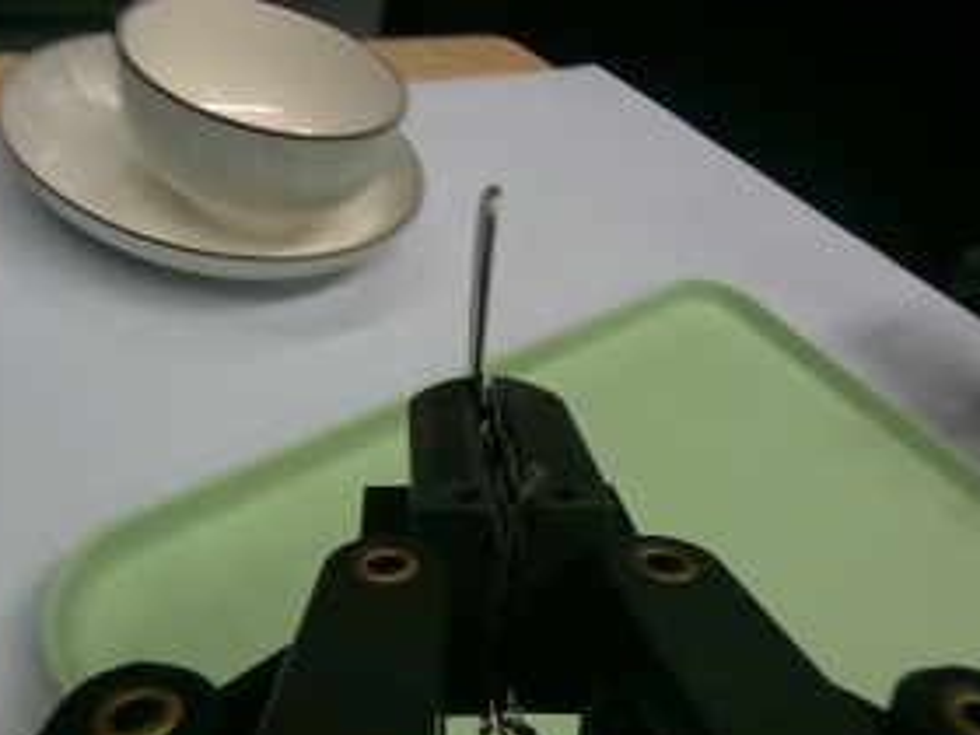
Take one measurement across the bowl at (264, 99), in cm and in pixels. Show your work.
Actual span ~ 10.5 cm
Edges: (127, 117), (400, 117)
Span in pixels = 400 - 127 = 273 px
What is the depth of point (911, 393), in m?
0.420
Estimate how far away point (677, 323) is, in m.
0.390
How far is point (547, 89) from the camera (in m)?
0.566
